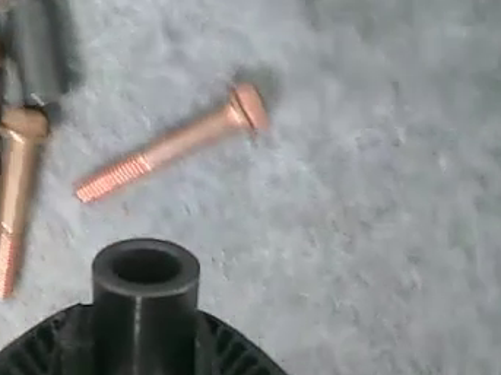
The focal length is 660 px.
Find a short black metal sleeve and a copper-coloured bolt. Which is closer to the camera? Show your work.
Short black metal sleeve: at (143, 323), depth ≈ 11.6 cm
Copper-coloured bolt: at (244, 113), depth ≈ 22.6 cm
Depths: 11.6 < 22.6
Closer: short black metal sleeve
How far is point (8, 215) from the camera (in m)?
0.244
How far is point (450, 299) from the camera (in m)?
0.252
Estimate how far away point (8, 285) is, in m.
0.252
